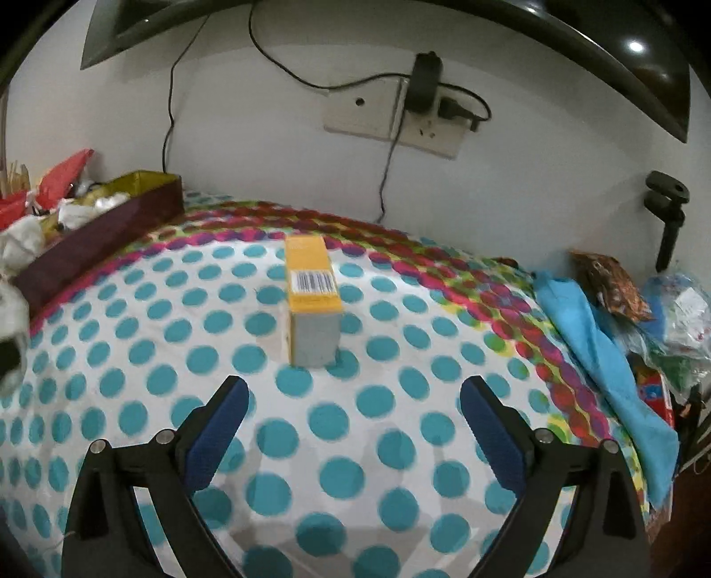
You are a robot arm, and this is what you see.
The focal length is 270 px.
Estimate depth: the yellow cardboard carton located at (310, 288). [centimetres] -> 15.7cm
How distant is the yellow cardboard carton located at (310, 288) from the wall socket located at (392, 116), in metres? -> 0.251m
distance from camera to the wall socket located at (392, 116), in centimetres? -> 27.0cm
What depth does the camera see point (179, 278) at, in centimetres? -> 21.7cm
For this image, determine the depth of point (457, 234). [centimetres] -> 34.9cm
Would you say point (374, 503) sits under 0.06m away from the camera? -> No
